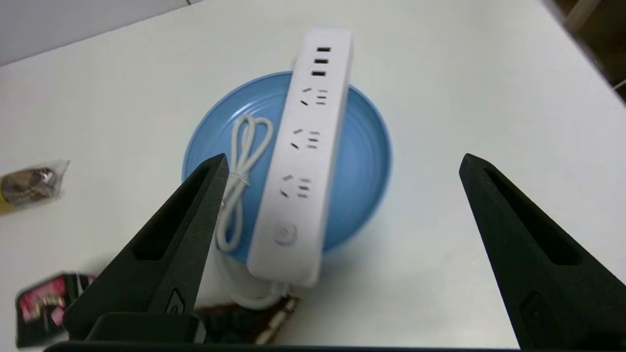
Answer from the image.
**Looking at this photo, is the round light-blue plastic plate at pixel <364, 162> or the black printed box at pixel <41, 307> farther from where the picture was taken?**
The round light-blue plastic plate.

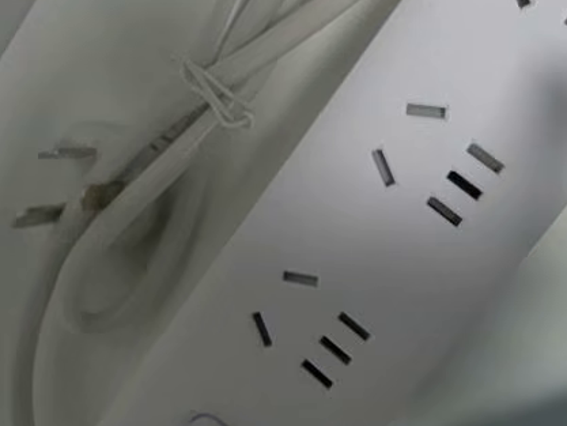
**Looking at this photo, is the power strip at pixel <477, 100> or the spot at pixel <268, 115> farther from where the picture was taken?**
The spot at pixel <268, 115>.

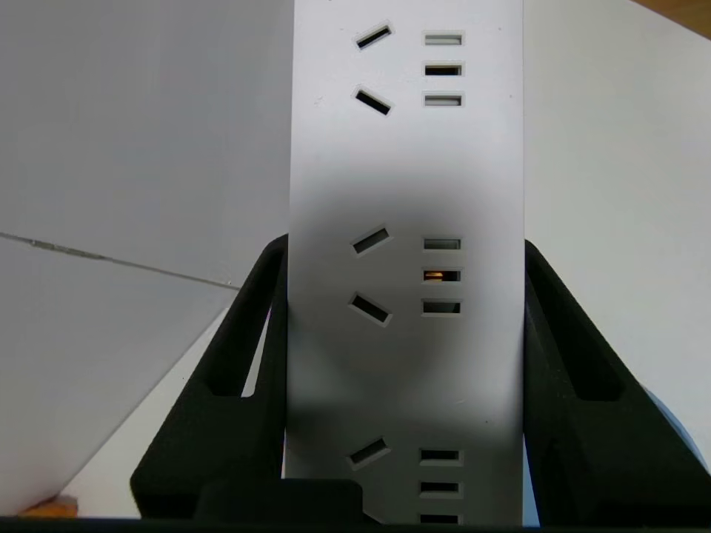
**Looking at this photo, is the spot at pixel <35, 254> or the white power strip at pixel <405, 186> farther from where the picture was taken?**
The spot at pixel <35, 254>.

